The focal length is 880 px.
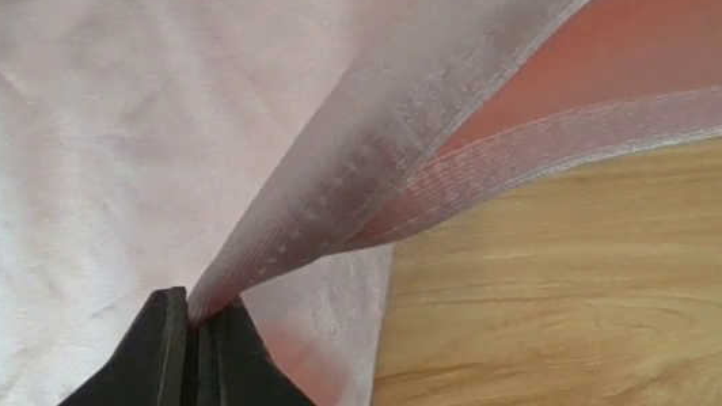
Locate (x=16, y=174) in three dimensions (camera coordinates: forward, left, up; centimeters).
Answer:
(27.3, 11.3, 0.9)

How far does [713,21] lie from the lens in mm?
167

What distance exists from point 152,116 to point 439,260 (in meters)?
0.11

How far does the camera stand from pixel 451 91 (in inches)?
5.23

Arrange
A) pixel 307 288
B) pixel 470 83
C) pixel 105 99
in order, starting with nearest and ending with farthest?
pixel 470 83 → pixel 105 99 → pixel 307 288

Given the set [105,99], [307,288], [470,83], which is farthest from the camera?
[307,288]

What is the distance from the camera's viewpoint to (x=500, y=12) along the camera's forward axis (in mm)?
129

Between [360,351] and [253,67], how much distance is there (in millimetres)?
106

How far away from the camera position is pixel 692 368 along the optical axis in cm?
33.2

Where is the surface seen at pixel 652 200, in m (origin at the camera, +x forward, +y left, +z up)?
(0.306, -0.092, 0.001)

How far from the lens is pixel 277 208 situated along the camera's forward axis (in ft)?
0.46

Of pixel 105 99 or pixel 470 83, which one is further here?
pixel 105 99

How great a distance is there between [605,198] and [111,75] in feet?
0.54

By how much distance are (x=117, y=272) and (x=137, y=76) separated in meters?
0.07

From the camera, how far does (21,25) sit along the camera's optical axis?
0.841ft

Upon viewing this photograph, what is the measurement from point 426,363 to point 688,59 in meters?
0.17

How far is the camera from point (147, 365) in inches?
4.08

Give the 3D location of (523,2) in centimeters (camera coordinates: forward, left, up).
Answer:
(12.8, -2.2, 2.8)

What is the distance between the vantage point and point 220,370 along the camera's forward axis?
10.2 cm

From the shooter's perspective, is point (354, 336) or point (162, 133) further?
point (354, 336)

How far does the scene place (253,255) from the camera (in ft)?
0.45

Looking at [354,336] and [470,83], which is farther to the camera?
[354,336]

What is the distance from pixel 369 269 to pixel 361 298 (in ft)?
0.04
